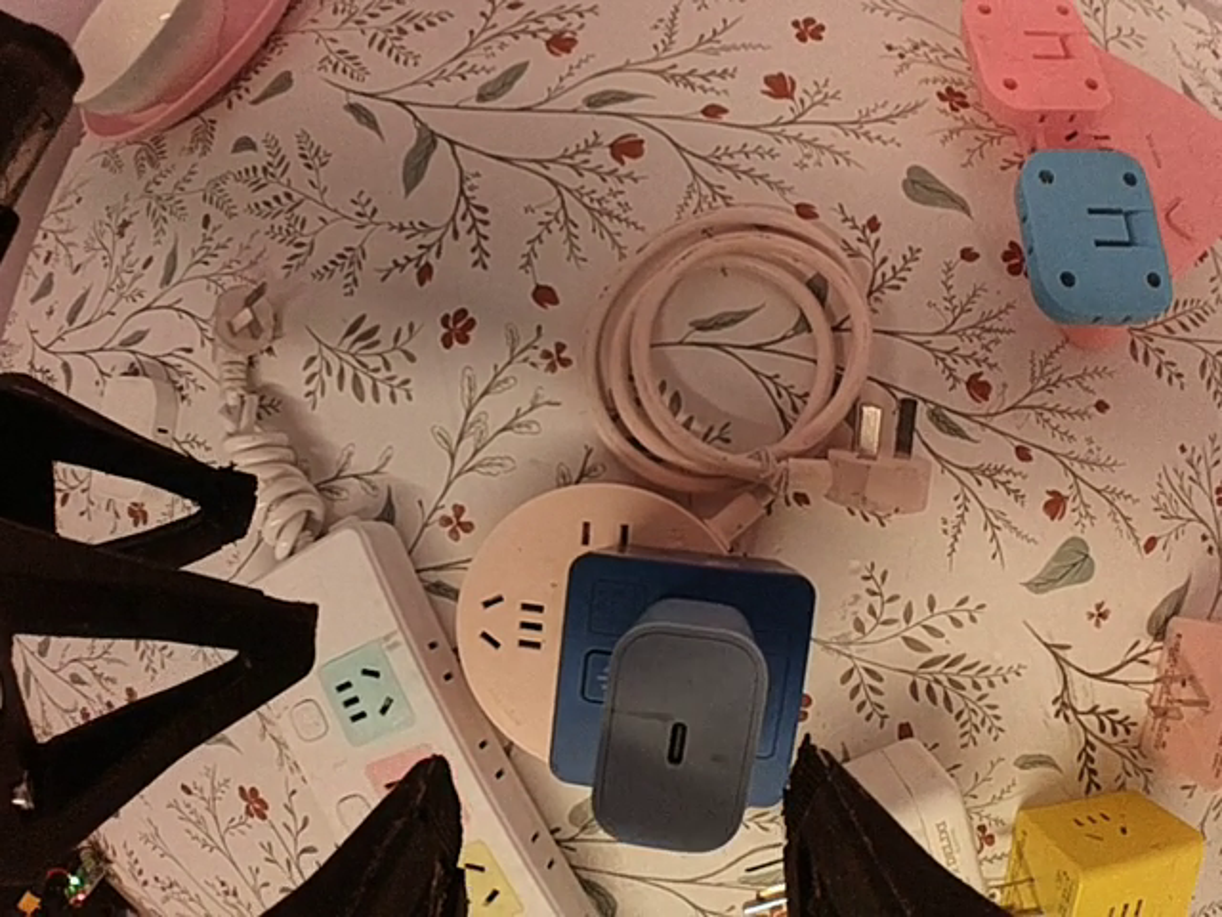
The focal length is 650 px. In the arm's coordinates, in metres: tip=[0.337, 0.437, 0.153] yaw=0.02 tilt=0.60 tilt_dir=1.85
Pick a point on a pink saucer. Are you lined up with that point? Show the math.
Pink saucer: pixel (249, 37)
Spot straight below the gripper: (634, 764)
Gap right in the image ≈ -0.225 m
Gap up in the image ≈ 0.317 m
Image right, in the arm's axes = (cos(yaw), sin(yaw)) = (cos(0.02), sin(0.02)) = (1.000, 0.020)
Image up, in the arm's axes = (-sin(yaw), cos(yaw)) = (-0.020, 1.000)
Move = gap right × image right + gap up × image up = -0.225 × (1.000, 0.020) + 0.317 × (-0.020, 1.000) = (-0.231, 0.312) m
Target = tip + move = (0.337, 0.437) + (-0.231, 0.312) = (0.106, 0.749) m
Length of the move = √((-0.231)² + 0.312²) = 0.388 m
Lined up (within 0.02 m)? 0.388 ≥ 0.02, so no
